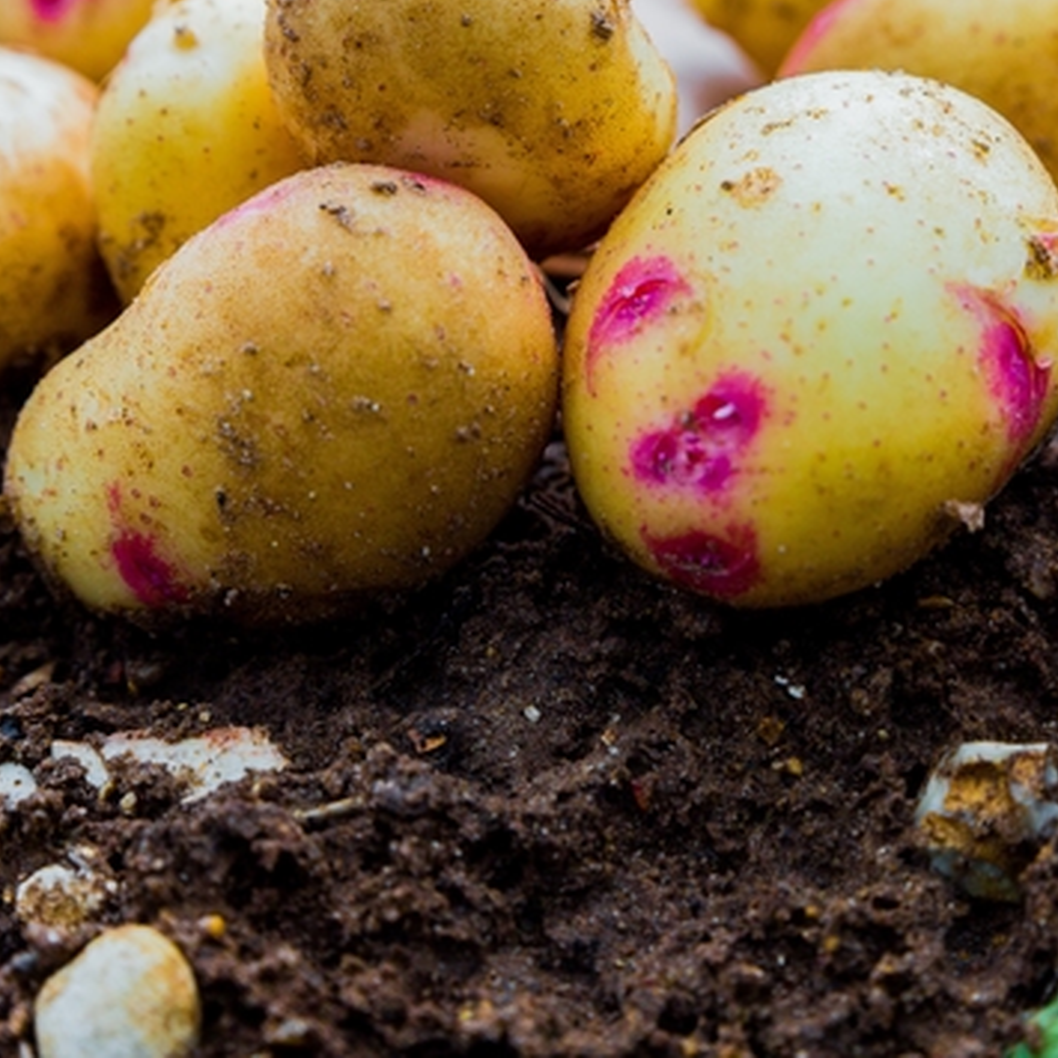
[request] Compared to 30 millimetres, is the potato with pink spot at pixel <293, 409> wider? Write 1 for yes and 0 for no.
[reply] 1
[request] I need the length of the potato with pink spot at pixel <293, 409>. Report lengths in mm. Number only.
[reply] 72
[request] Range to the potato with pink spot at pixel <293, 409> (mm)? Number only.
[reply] 349
